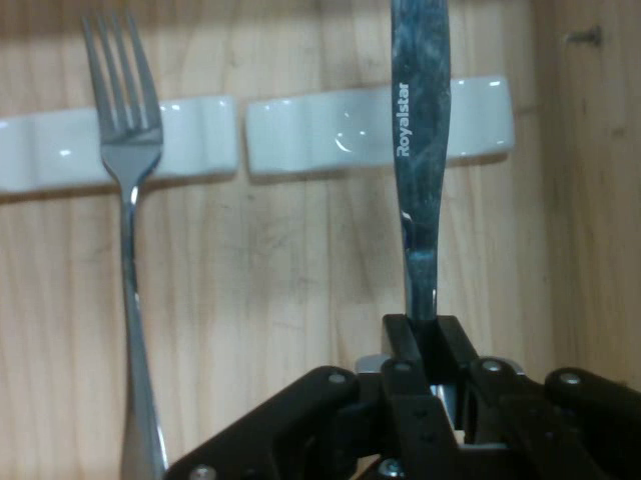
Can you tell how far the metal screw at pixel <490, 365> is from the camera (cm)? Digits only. 14.1
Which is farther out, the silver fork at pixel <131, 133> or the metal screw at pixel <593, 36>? silver fork
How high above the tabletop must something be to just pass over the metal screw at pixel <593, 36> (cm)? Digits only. 4.5
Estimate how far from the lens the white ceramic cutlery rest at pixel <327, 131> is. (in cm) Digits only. 26.7
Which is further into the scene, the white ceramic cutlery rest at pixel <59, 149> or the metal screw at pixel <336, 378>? white ceramic cutlery rest
